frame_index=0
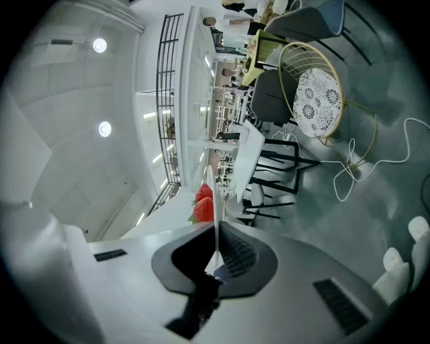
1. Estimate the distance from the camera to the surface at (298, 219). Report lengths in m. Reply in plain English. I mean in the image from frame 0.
Depth: 0.94 metres.
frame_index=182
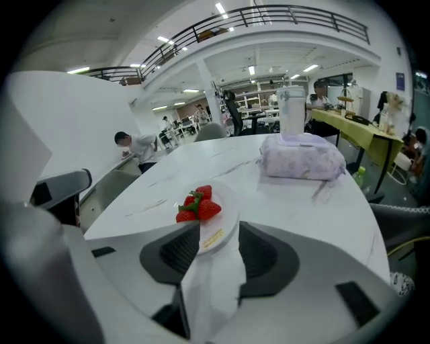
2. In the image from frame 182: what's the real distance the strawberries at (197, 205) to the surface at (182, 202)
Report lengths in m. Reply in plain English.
Around 0.08 metres.
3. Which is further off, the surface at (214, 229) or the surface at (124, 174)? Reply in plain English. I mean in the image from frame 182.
The more distant is the surface at (124, 174).
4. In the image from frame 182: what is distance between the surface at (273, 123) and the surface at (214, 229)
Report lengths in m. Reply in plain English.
It's about 3.08 metres.
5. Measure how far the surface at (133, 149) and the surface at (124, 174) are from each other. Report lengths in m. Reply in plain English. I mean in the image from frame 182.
Best guess: 0.87 metres.
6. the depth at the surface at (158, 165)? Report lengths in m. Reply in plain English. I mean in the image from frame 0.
About 7.29 metres from the camera.
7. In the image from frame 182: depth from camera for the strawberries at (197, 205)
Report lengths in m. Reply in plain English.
The depth is 0.15 metres.
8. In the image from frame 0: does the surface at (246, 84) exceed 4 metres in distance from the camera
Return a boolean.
false
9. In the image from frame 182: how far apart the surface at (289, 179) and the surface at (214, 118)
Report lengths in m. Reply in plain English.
The distance is about 3.00 metres.
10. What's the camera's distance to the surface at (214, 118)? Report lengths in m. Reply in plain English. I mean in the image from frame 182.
Its depth is about 2.72 metres.
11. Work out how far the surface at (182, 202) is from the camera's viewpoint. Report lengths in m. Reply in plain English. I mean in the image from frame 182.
Depth: 0.21 metres.
